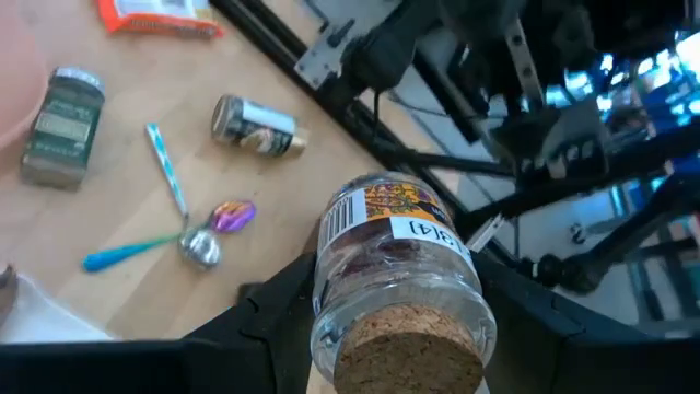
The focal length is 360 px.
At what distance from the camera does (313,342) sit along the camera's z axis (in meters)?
0.073

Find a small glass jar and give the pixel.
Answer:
(394, 275)

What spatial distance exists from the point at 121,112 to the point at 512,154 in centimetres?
39.6

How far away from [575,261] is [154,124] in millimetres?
808

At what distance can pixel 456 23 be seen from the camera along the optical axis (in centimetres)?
17.4

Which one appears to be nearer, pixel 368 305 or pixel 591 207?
pixel 368 305

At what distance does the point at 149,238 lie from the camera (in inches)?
13.96

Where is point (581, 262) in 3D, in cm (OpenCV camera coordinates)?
(47.9, 12.8, 73.6)

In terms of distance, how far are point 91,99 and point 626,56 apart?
42.3 centimetres

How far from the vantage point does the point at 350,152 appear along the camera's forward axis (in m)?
0.613

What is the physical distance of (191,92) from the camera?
448 mm

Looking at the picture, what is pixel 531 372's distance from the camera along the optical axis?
67 millimetres

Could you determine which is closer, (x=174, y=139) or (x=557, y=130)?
(x=557, y=130)

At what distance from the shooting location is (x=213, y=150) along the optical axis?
0.440 metres

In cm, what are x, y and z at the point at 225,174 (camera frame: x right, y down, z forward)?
(-15.7, -3.3, 43.9)

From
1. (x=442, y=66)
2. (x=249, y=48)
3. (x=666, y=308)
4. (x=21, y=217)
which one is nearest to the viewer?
(x=21, y=217)

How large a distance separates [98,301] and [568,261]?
0.823 metres

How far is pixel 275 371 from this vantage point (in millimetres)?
62
